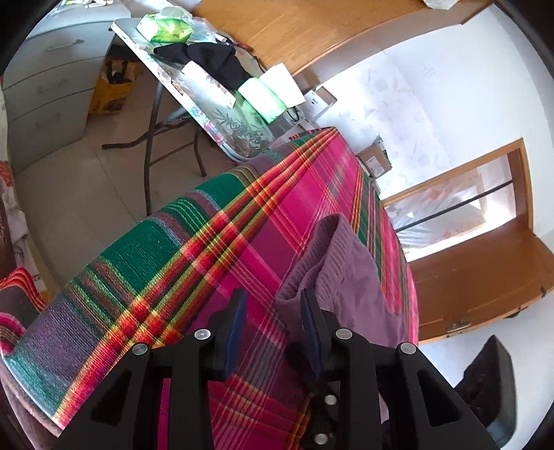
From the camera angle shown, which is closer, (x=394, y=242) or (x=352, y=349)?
(x=352, y=349)

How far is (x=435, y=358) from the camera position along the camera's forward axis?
1046mm

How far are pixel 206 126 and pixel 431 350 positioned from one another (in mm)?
1858

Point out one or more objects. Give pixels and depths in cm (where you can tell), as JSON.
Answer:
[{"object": "garment", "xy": [346, 277], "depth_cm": 19.0}, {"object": "grey drawer cabinet", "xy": [52, 86]}, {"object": "blanket", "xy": [207, 249], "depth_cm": 12.4}, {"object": "cardboard box", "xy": [374, 160], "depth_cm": 121.2}, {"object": "folding table", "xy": [215, 114], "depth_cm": 36.2}]

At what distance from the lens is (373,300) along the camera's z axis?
0.839 ft

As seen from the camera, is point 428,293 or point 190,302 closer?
point 190,302

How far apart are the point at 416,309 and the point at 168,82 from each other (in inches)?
39.96

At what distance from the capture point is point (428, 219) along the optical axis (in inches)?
63.11

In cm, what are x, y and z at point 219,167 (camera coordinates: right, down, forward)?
(-31.1, -38.8, 110.0)

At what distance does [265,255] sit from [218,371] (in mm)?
102

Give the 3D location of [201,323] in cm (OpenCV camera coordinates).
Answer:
(-4.0, 4.6, 10.3)

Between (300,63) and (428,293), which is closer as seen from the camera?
(300,63)

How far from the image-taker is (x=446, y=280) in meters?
1.30

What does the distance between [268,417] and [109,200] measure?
85.2cm

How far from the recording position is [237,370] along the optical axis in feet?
0.35

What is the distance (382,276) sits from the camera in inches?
15.39

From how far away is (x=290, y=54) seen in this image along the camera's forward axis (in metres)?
0.69

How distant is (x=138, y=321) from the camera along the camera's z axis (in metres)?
0.08
